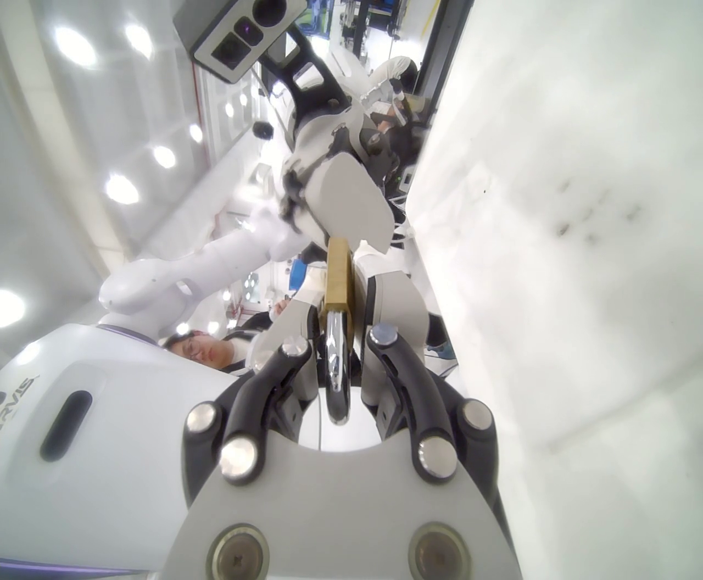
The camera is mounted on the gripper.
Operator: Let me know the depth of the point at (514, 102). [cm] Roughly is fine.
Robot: 25 cm
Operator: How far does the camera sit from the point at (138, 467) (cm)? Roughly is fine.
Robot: 25 cm
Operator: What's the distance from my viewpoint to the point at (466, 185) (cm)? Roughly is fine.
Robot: 33 cm
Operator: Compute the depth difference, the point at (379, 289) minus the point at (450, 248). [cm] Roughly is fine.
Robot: -26 cm
